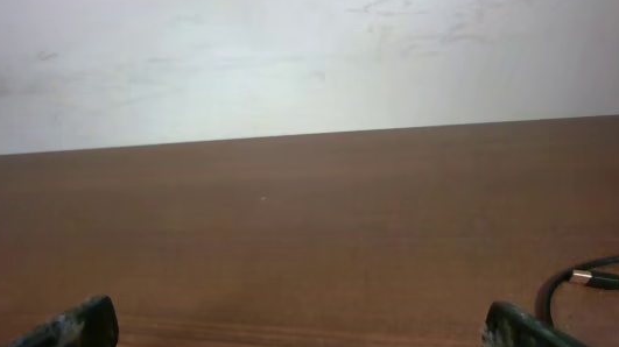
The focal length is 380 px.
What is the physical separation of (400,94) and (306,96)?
0.147 metres

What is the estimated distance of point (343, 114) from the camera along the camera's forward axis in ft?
2.017

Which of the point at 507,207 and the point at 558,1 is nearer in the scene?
the point at 507,207

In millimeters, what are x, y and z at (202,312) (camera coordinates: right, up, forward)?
(-93, -121, 322)

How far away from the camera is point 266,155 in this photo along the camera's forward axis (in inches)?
23.07

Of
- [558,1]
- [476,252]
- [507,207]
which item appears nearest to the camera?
[476,252]

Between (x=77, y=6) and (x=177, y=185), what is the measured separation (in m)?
0.326

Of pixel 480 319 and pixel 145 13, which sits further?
pixel 145 13

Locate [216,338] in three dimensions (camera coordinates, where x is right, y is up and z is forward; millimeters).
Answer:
(-74, -131, 296)

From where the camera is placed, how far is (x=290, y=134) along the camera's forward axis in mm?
643

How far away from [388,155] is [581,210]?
0.766ft

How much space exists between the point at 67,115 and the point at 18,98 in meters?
0.091

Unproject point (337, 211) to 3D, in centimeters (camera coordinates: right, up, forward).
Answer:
(3.2, -4.3, 43.3)

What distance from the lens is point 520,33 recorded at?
20.79 inches

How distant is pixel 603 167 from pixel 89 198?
26.34 inches

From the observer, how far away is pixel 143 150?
2.189ft

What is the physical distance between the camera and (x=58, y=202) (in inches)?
20.96

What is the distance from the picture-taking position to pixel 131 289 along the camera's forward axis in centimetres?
35.8

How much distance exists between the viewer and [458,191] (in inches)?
17.26

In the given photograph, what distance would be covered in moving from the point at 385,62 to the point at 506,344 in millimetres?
528

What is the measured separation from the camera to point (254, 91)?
0.614 m

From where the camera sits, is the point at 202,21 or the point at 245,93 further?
the point at 245,93

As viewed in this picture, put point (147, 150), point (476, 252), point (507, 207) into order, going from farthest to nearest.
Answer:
point (147, 150), point (507, 207), point (476, 252)
